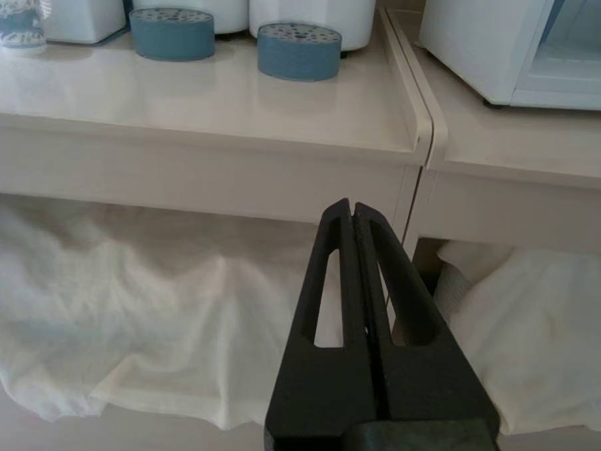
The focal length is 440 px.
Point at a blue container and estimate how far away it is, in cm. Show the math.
Position in the image: (170, 30)
Edges: (132, 34), (213, 34)
Span in the image = 213 - 132 = 81 px
True span: about 11.4 cm
Distance from the camera = focal length * true span / span in the image = 440 * 11.4 / 81 = 61.9 cm
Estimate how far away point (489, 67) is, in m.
0.548
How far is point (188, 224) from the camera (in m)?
0.763
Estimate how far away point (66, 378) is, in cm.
75.6
